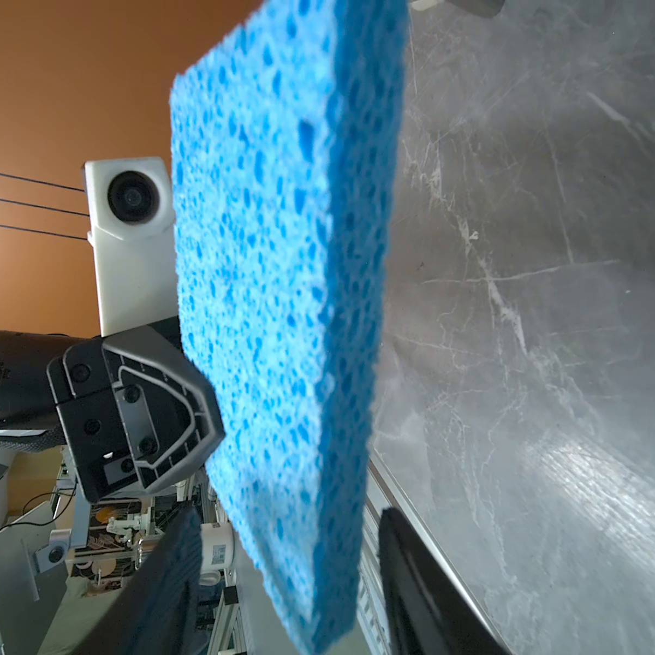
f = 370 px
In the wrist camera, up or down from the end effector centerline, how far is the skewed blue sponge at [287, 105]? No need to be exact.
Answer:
Up: 0.09 meters
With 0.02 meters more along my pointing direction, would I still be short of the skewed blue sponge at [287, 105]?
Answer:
No
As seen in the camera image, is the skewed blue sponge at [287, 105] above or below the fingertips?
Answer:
Above
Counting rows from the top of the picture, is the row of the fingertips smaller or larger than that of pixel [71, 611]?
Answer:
Smaller
